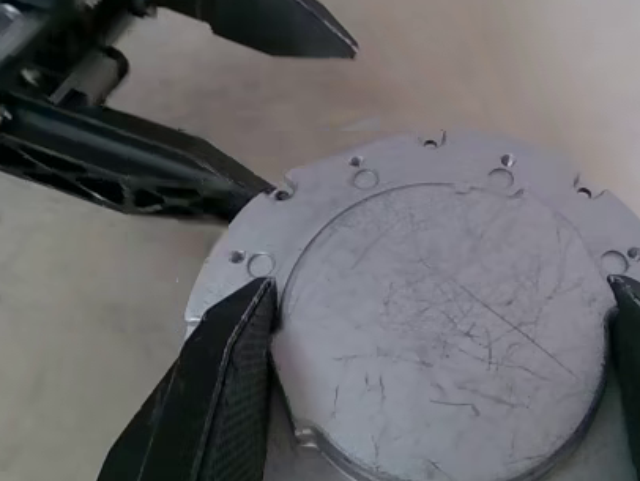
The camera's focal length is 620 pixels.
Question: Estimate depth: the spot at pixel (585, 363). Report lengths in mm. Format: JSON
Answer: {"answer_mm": 91}

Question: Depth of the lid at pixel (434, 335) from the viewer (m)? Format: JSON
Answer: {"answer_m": 0.095}

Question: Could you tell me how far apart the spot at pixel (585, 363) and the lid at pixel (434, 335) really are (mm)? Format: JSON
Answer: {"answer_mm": 23}

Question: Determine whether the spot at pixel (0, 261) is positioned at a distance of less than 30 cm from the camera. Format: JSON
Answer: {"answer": true}

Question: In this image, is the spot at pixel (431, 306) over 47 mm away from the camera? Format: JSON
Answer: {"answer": true}

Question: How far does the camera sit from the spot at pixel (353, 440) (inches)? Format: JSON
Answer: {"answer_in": 3.5}

